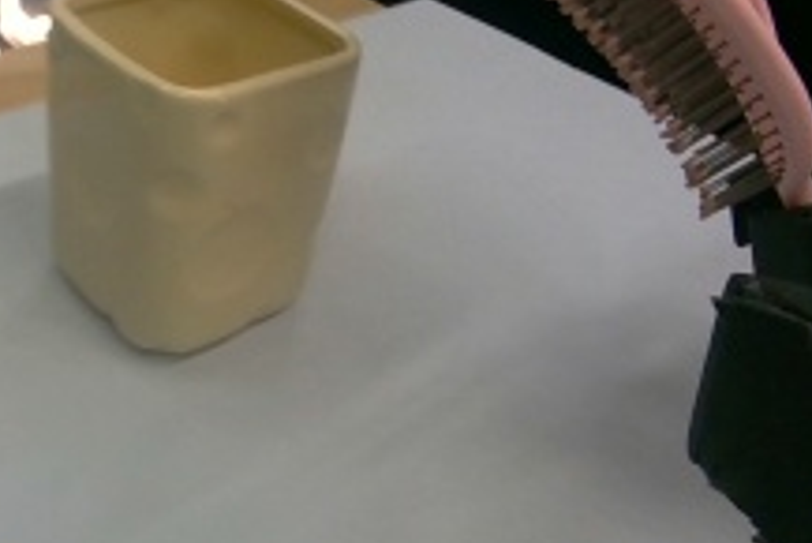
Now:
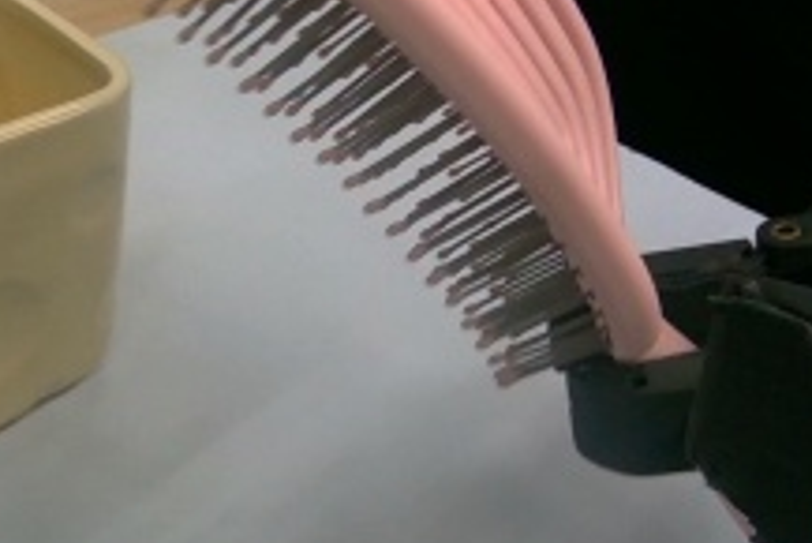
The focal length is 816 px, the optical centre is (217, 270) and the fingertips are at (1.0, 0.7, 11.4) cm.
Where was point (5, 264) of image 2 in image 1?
[257, 188]
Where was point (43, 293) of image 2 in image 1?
[275, 220]
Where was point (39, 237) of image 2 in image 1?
[284, 169]
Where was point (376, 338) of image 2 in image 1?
[548, 272]
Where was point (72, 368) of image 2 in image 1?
[280, 296]
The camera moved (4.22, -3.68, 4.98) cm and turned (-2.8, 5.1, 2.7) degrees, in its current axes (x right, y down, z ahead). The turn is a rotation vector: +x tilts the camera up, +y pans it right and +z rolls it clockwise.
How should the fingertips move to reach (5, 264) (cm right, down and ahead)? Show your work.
Same point in image 1: (257, 188)
Lens distortion: small
Without the rotation = (257, 188) rotated by (2.8, -5.1, -2.7) degrees = (179, 147)
Shift in x = 179 - 5 = 174 px
Pixels from centre = 179 - 217 = -38 px
Depth = (focal length · move right - pixels from centre · move ahead) / shift = (816 · 4.22 - (-38) · 4.98) / 174 = (3443.52 - (-189.24)) / 174 = 3632.76 / 174 = 20.9 cm
Right of the camera = (x - centre x) · depth / focal length = (5 - 217) · 20.9 / 816 = -5.4 cm
Down from the camera = (y - centre y) · depth / focal length = (264 - 270) · 20.9 / 816 = -0.2 cm
Offset = (right, down, depth) - fingertips = (-5.4, -0.2, 20.9) - (1.0, 0.7, 11.4) = (-6.4, -0.9, 9.5) cm
Between the fingers? no
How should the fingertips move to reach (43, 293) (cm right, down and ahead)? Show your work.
Same point in image 1: (275, 220)
Lens distortion: small
Without the rotation = (275, 220) rotated by (2.8, -5.1, -2.7) degrees = (199, 179)
Shift in x = 199 - 43 = 156 px
Pixels from centre = 199 - 217 = -18 px
Depth = (focal length · move right - pixels from centre · move ahead) / shift = (816 · 4.22 - (-18) · 4.98) / 156 = (3443.52 - (-89.64)) / 156 = 3533.16 / 156 = 22.6 cm
Right of the camera = (x - centre x) · depth / focal length = (43 - 217) · 22.6 / 816 = -4.8 cm
Down from the camera = (y - centre y) · depth / focal length = (293 - 270) · 22.6 / 816 = 0.6 cm
Offset = (right, down, depth) - fingertips = (-4.8, 0.6, 22.6) - (1.0, 0.7, 11.4) = (-5.8, -0.1, 11.2) cm
Between the fingers? no
